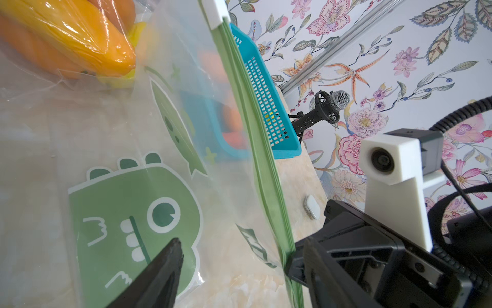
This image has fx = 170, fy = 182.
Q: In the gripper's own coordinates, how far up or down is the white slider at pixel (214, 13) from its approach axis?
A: It's 106 mm up.
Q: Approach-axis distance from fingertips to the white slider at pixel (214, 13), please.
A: 40 mm more.
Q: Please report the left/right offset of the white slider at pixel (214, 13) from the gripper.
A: That's 14 mm to the left.
